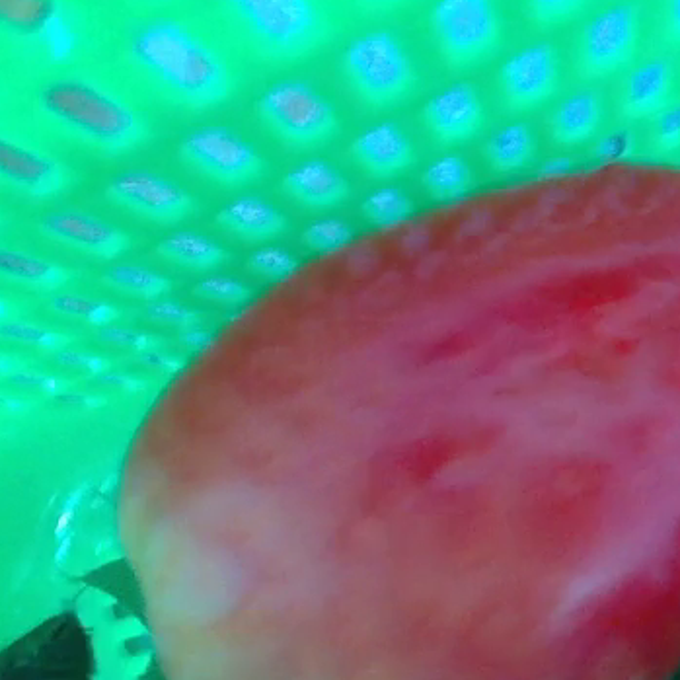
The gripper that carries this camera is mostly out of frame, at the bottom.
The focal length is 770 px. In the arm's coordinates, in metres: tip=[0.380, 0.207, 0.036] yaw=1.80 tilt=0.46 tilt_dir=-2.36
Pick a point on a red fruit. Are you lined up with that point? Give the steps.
Red fruit: pixel (468, 493)
Where the gripper would land: (374, 655)
Offset right in the image ≈ 0.014 m
Offset up in the image ≈ 0.025 m
Image right, in the arm's axes = (cos(yaw), sin(yaw)) = (cos(1.80), sin(1.80)) = (-0.227, 0.974)
Image up, in the arm's axes = (-sin(yaw), cos(yaw)) = (-0.974, -0.227)
Move = offset right × image right + offset up × image up = 0.014 × (-0.227, 0.974) + 0.025 × (-0.974, -0.227) = (-0.028, 0.008) m
New position = tip + move = (0.380, 0.207) + (-0.028, 0.008) = (0.352, 0.215) m
Distance to move = √((-0.028)² + 0.008²) = 0.029 m
Lined up (within 0.02 m)? 0.029 ≥ 0.02, so no
